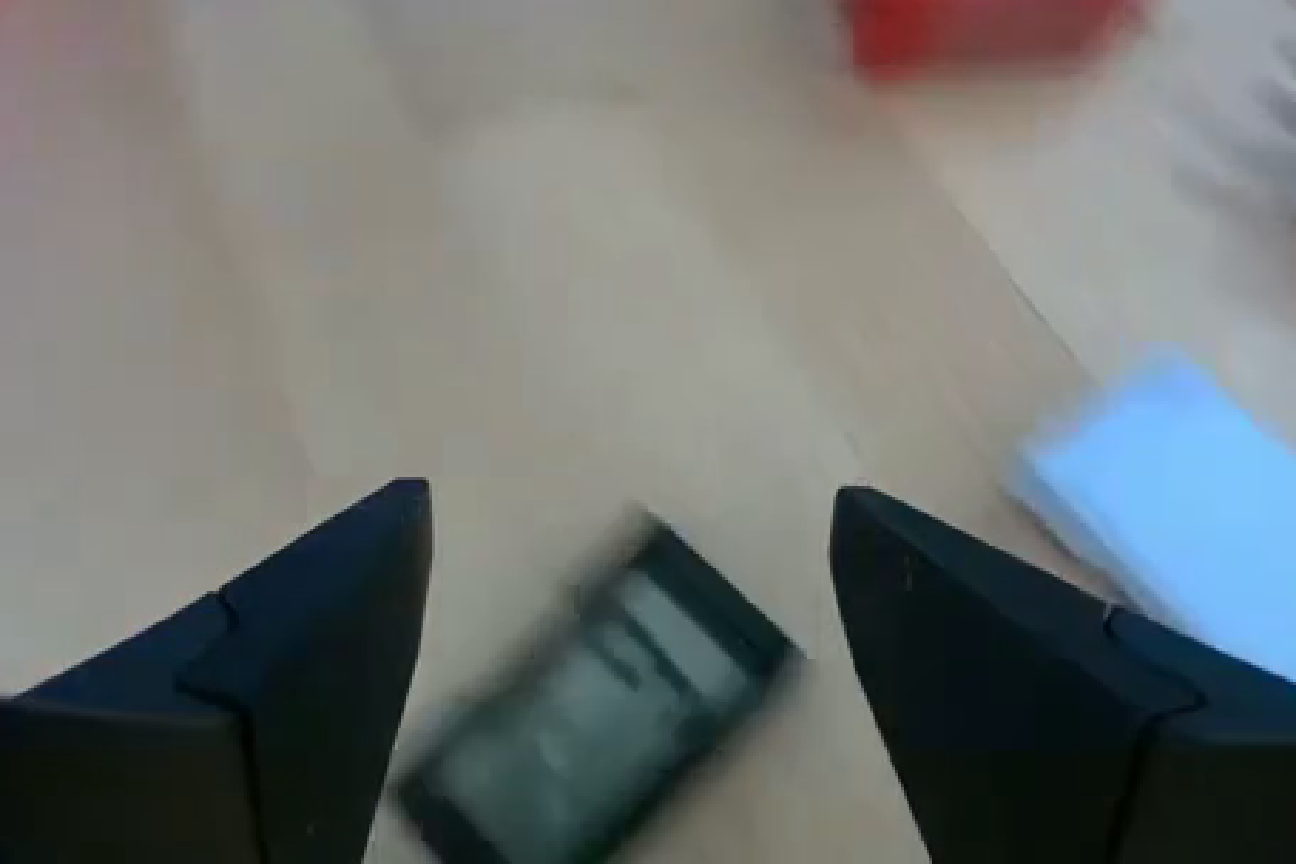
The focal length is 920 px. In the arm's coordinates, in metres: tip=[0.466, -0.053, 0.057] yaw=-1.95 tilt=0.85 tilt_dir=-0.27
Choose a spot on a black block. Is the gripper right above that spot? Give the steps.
Black block: at (601, 714)
Going straight down, the gripper lands at: (640, 615)
Offset right in the picture ≈ -0.007 m
Offset up in the picture ≈ -0.016 m
Picture right, in the arm's axes = (cos(yaw), sin(yaw)) = (cos(-1.95), sin(-1.95)) = (-0.370, -0.929)
Picture up, in the arm's axes = (-sin(yaw), cos(yaw)) = (0.929, -0.370)
Move = offset right × picture right + offset up × picture up = -0.007 × (-0.370, -0.929) + (-0.016) × (0.929, -0.370) = (-0.012, 0.012) m
Target = tip + move = (0.466, -0.053) + (-0.012, 0.012) = (0.454, -0.041) m
Length of the move = √((-0.012)² + 0.012²) = 0.017 m
Lined up (within 0.02 m)? 0.017 < 0.02, so yes
